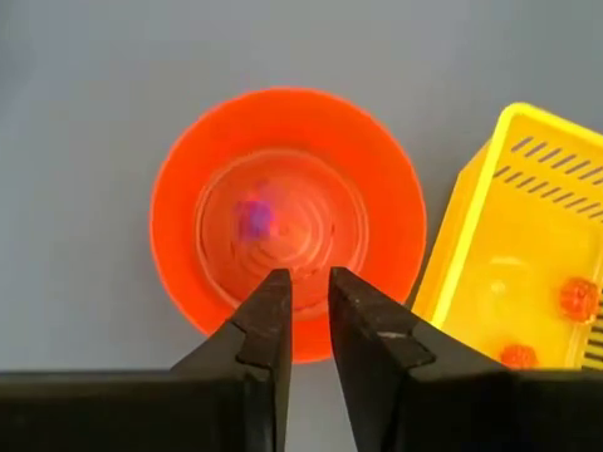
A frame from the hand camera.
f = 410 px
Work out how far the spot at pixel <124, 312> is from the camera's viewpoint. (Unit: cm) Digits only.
19.8
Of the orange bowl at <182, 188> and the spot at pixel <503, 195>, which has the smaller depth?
orange bowl at <182, 188>
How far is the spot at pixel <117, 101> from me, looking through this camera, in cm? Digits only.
21.4
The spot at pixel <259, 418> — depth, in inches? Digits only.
1.8
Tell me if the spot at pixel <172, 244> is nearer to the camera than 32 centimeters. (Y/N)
Y
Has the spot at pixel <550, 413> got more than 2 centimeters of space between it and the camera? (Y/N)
Y
